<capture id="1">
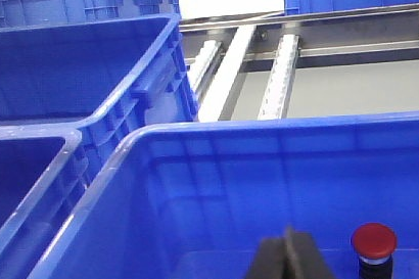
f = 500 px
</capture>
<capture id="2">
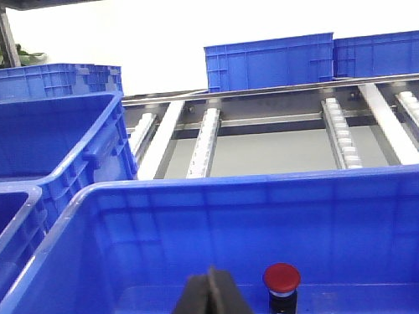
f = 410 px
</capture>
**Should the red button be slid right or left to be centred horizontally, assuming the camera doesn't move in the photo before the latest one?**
left

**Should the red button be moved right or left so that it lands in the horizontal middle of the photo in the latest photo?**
left

